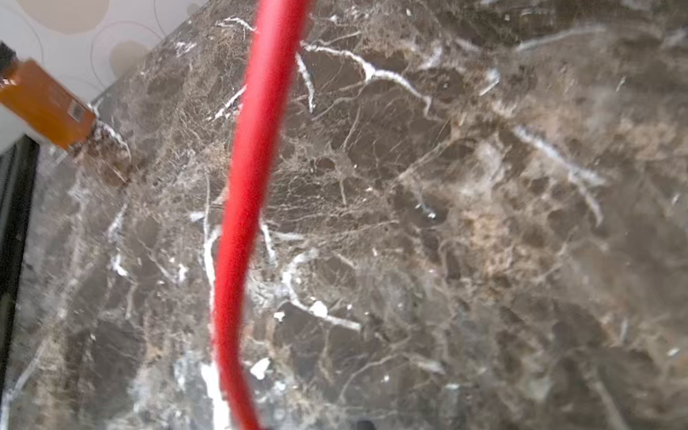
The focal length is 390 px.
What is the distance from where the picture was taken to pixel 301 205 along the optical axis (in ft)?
0.76

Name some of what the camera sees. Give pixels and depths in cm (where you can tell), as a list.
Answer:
- small orange bottle (38, 99): 37.1 cm
- red cable (260, 121)

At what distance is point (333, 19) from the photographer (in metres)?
0.33

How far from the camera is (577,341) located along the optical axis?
0.14 meters

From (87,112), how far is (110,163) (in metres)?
0.10

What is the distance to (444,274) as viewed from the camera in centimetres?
17.5

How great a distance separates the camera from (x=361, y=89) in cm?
26.3

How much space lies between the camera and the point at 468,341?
15.7 centimetres

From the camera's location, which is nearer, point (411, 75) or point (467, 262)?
point (467, 262)

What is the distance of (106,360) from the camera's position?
23.2 cm

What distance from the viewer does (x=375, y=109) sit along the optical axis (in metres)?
0.25

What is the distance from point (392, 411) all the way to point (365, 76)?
199 millimetres

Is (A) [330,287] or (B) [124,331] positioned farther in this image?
(B) [124,331]

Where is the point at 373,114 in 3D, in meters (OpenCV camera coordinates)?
(0.017, -0.059, 0.246)

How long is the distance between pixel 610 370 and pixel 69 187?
44.8 centimetres

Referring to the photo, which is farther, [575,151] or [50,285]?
[50,285]

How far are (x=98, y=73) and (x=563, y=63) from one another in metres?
0.56

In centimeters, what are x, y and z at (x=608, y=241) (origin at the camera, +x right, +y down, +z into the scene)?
(10.1, 1.0, 15.7)
